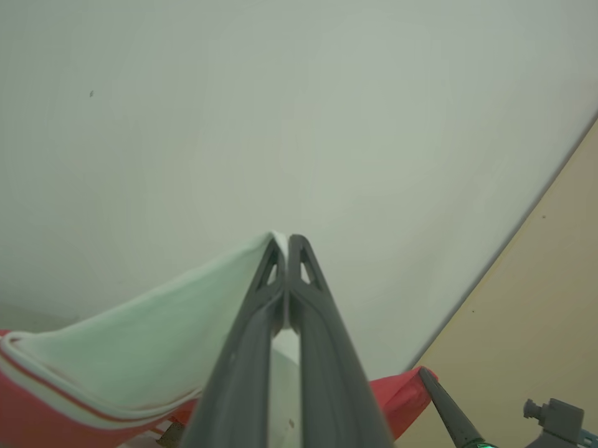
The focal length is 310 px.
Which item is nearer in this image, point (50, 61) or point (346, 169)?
point (50, 61)

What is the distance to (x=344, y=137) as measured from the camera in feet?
2.109

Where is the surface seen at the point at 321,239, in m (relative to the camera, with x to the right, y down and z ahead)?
(0.053, 0.039, 0.729)

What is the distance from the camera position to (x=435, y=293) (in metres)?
1.130

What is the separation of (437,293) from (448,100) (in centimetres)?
69.8

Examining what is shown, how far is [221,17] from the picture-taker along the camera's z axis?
1.503 ft

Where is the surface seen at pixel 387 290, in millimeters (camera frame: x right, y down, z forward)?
(276, 209, 951)

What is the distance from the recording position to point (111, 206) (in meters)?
0.477

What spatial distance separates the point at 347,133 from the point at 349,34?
17.7 cm

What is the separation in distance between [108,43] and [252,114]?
236mm

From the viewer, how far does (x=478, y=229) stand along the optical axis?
3.495 ft

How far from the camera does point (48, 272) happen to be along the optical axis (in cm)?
45.1

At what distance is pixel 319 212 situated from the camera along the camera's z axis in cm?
69.8

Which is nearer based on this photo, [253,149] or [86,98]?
[86,98]

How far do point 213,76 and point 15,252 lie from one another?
41.4 centimetres

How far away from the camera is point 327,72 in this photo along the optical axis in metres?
0.566

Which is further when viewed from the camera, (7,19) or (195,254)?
(195,254)
